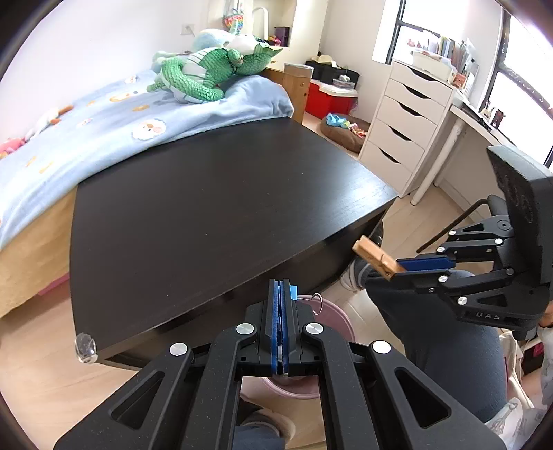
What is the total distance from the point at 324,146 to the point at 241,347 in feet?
1.57

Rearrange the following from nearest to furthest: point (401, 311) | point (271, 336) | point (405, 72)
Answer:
point (271, 336)
point (401, 311)
point (405, 72)

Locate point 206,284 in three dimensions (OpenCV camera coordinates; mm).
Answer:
(-83, 57, 229)

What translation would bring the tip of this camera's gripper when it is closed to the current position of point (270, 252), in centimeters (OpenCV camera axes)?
(-1.1, -1.2, 13.7)

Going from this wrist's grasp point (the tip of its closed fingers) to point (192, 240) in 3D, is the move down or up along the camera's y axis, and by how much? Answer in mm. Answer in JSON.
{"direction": "up", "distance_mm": 27}

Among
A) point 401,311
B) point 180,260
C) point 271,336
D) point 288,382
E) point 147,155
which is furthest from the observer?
point 288,382

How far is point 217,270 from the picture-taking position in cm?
24.2

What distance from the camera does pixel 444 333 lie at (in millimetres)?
199

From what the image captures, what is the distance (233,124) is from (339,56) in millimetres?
1626

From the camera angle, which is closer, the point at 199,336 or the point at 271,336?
the point at 271,336

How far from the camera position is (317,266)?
17.35 inches

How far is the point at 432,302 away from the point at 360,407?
0.30 meters

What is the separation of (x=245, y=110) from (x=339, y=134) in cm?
96.8

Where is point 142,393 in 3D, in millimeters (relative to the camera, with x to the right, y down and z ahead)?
(-44, 51, 43)

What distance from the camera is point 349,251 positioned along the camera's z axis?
1.680 ft

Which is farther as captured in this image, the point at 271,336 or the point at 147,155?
the point at 147,155

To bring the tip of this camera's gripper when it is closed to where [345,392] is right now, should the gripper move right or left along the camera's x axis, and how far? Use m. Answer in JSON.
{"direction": "right", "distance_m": 0.019}

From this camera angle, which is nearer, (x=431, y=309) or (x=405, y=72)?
(x=431, y=309)

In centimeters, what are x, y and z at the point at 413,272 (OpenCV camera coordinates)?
(11.3, 3.2, 15.1)

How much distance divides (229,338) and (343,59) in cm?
205.5

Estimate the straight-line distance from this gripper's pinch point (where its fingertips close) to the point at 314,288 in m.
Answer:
0.51

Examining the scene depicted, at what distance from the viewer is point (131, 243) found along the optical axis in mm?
246

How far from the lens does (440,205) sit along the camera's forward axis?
1076mm

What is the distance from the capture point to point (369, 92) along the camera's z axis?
135.0cm

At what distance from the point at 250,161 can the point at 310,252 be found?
21.6 centimetres

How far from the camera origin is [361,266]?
1.929 ft

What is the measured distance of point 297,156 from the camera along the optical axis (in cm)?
41.8
